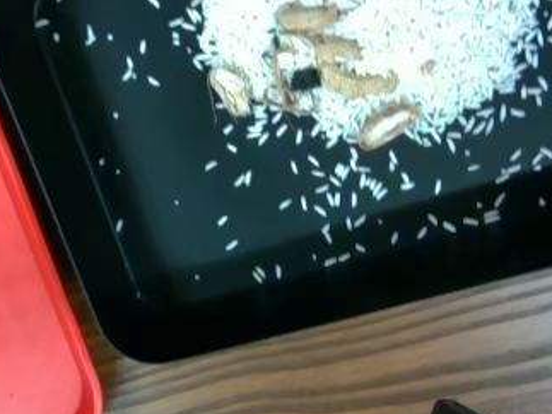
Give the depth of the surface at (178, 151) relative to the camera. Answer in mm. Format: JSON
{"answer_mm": 257}

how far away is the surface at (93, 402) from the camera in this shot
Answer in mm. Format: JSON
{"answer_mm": 275}

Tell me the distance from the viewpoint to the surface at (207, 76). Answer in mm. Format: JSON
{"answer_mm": 249}

